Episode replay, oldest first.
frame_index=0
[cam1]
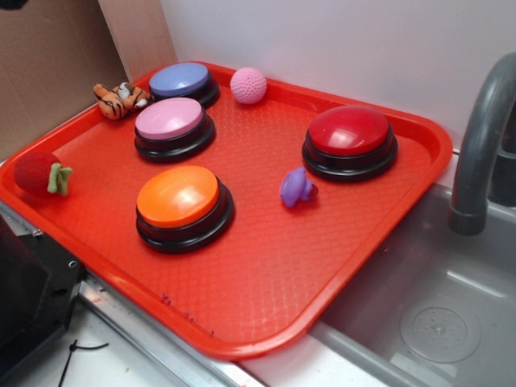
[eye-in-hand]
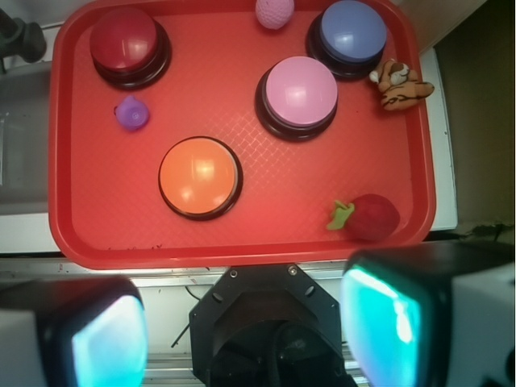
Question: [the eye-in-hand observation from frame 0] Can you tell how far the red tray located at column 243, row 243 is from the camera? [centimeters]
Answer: 27.9

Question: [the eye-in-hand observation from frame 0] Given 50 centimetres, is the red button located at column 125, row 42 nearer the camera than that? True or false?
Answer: True.

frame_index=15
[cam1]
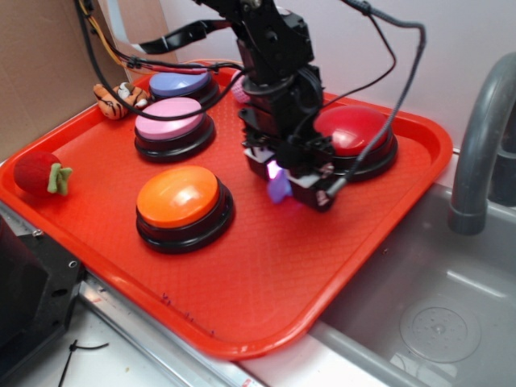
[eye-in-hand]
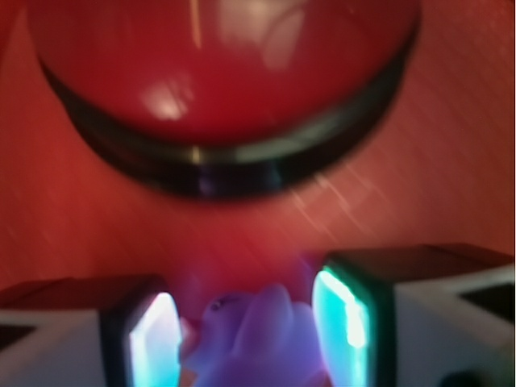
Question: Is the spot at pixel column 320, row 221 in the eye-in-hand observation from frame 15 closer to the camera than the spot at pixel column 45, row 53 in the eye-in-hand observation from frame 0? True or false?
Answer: True.

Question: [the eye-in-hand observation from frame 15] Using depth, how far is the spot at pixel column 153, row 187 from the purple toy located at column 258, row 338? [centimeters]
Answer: 4.5

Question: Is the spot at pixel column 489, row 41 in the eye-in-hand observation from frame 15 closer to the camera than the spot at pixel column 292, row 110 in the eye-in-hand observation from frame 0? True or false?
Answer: True.

